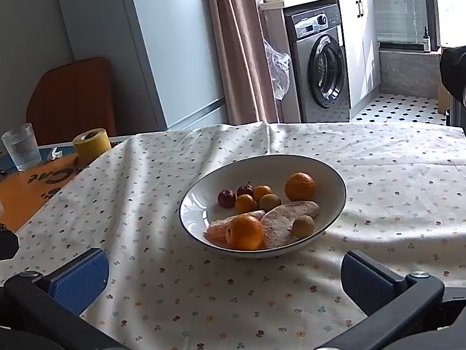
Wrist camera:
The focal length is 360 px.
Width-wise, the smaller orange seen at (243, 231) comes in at 39 mm.
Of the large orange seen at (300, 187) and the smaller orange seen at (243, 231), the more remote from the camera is the large orange.
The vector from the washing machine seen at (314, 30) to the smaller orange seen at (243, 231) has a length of 1756 mm.
